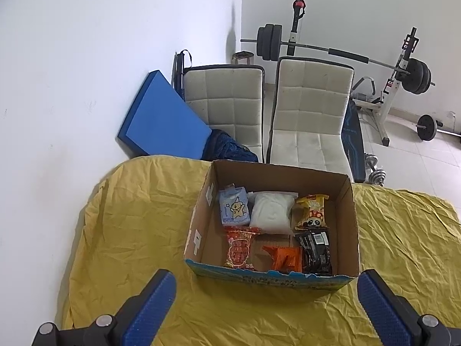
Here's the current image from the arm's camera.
Query: The blue cartoon tissue pack near [232, 198] less wide than 1.1 inches?
(A) Yes
(B) No
Result: B
Query: What's the distance to the cardboard box near [205, 253] from the camera position?
(A) 11.5 inches
(B) 20.5 inches
Result: B
Query: Estimate the distance from the camera to the blue cartoon tissue pack near [232, 198].
(A) 40.4 inches
(B) 21.9 inches
(C) 74.6 inches
(D) 137.6 inches
Result: B
